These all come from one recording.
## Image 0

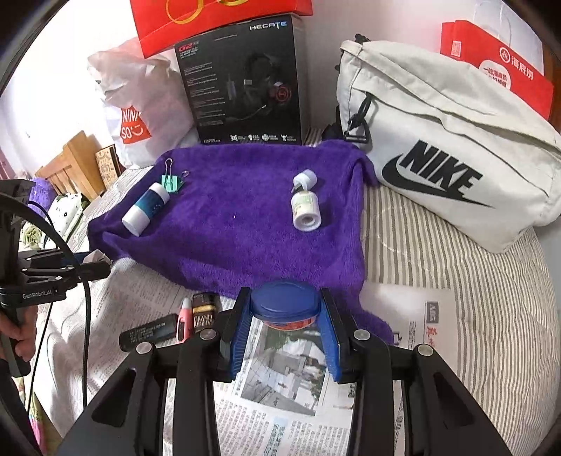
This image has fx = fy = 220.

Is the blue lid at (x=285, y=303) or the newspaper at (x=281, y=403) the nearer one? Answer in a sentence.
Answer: Between the blue lid at (x=285, y=303) and the newspaper at (x=281, y=403), the one that comes first in depth is the blue lid.
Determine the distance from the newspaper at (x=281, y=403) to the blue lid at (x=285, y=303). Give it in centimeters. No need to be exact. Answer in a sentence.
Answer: The actual distance between the newspaper at (x=281, y=403) and the blue lid at (x=285, y=303) is close to 10 cm.
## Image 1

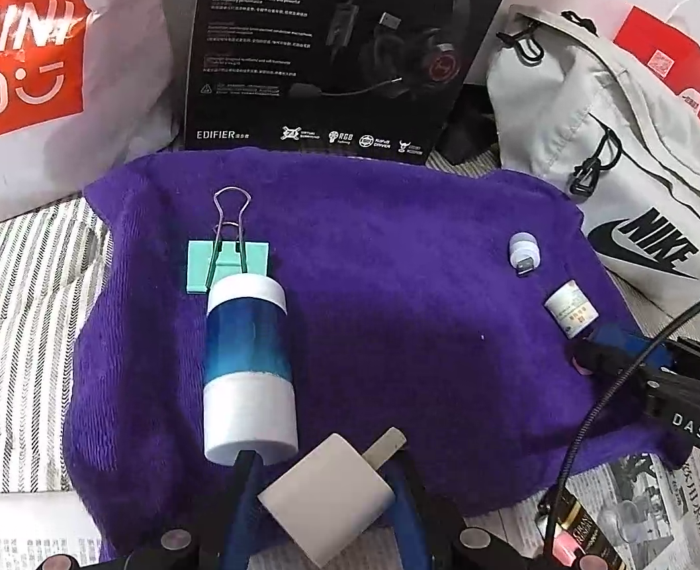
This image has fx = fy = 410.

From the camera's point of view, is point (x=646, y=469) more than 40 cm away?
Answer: no
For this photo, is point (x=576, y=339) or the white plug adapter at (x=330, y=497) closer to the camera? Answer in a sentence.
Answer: Looking at point (x=576, y=339) and the white plug adapter at (x=330, y=497), what sits nearer the lens is the white plug adapter at (x=330, y=497).
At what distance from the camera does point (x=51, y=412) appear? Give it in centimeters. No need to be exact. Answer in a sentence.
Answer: By my estimate, point (x=51, y=412) is 14 cm from the camera.
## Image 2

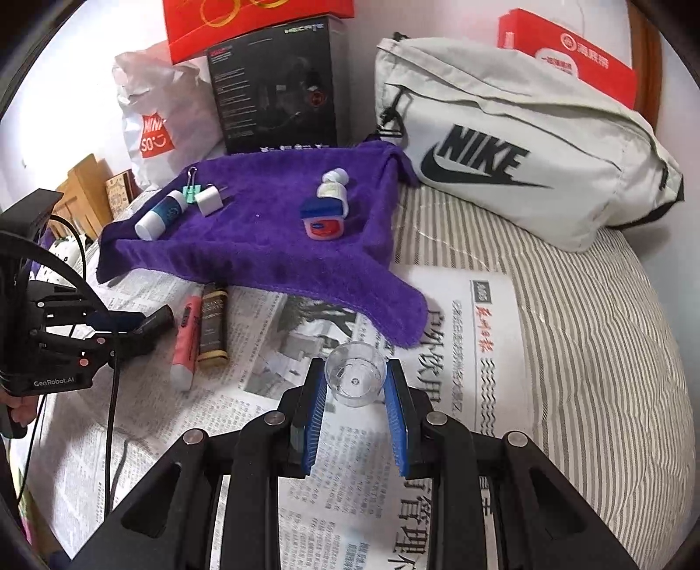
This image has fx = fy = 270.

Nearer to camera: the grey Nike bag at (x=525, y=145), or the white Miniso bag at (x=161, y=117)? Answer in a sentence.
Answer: In this photo, of the grey Nike bag at (x=525, y=145) and the white Miniso bag at (x=161, y=117), the one closer to the camera is the grey Nike bag.
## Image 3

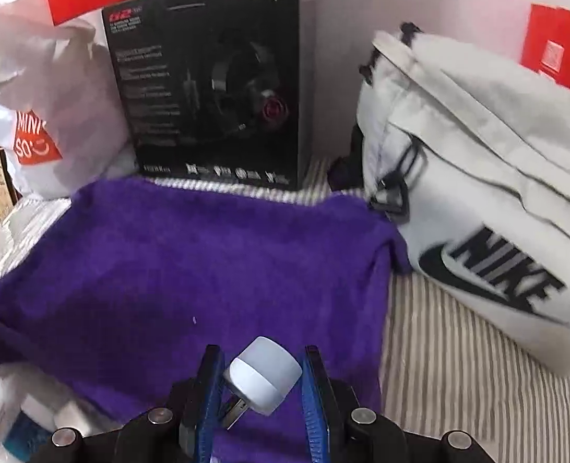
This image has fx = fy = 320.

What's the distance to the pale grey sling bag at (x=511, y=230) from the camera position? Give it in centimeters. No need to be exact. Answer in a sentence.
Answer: Relative to the camera, the pale grey sling bag at (x=511, y=230) sits at a depth of 18 cm.
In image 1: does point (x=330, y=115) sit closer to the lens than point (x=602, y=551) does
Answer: no
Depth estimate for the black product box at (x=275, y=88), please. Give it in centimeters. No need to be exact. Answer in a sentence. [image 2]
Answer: The z-distance from the camera to the black product box at (x=275, y=88) is 30 cm.
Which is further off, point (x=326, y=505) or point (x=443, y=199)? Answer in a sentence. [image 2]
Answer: Ranking point (x=326, y=505) and point (x=443, y=199) by depth, the farther comes out as point (x=443, y=199).
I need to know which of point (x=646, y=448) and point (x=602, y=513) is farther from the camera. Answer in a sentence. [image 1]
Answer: Of point (x=646, y=448) and point (x=602, y=513), the one with the larger depth is point (x=646, y=448).
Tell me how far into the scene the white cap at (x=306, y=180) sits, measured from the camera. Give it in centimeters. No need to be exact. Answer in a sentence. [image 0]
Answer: From where the picture was taken, the white cap at (x=306, y=180) is about 25 cm away.
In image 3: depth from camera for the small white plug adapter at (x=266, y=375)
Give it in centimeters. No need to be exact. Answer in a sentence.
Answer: The distance between the lens and the small white plug adapter at (x=266, y=375) is 10 cm.
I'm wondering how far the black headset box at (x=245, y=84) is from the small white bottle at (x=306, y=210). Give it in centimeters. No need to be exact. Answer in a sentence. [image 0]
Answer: A straight line from the small white bottle at (x=306, y=210) to the black headset box at (x=245, y=84) would be 24 cm long.
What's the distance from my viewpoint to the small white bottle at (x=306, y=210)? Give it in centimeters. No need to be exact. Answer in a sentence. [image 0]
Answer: The camera depth at the small white bottle at (x=306, y=210) is 21 cm.
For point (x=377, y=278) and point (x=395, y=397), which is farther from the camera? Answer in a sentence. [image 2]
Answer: Of the two, point (x=377, y=278) and point (x=395, y=397), the farther is point (x=377, y=278).
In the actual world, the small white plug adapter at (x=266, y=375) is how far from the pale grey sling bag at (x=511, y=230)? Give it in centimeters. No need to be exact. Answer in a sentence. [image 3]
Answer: The segment joining the small white plug adapter at (x=266, y=375) and the pale grey sling bag at (x=511, y=230) has a length of 19 cm.
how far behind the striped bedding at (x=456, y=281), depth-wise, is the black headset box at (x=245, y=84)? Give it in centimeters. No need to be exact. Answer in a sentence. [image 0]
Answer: Relative to the camera, the black headset box at (x=245, y=84) is deeper than the striped bedding at (x=456, y=281) by 11 cm.
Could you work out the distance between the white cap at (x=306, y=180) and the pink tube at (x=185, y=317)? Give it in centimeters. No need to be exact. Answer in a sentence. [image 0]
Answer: The real-world distance between the white cap at (x=306, y=180) and the pink tube at (x=185, y=317) is approximately 20 cm.
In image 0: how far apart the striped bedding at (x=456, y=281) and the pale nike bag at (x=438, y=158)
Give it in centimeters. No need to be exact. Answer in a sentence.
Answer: The straight-line distance between the striped bedding at (x=456, y=281) and the pale nike bag at (x=438, y=158) is 13 cm.
